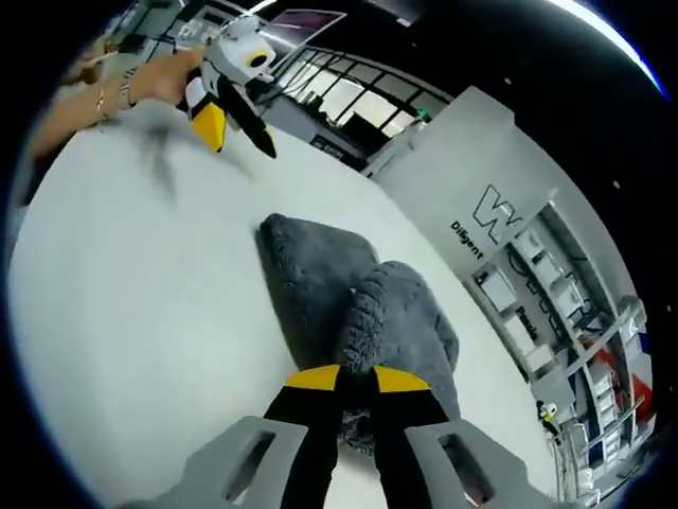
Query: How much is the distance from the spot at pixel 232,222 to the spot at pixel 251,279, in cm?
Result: Looks like 7.0 centimeters.
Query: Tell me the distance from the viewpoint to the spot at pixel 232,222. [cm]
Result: Roughly 19.8 centimeters from the viewpoint.
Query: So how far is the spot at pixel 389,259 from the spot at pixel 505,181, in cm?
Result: That's roughly 253.2 centimeters.
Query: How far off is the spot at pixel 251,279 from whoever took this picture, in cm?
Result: It's 17.2 centimeters away.
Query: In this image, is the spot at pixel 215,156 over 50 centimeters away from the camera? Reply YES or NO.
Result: NO
